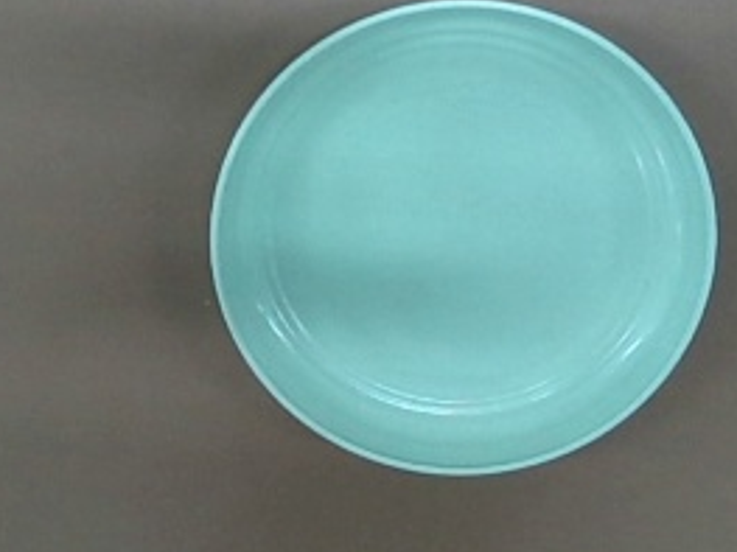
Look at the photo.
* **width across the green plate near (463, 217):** 0.197m
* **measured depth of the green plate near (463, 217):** 0.445m
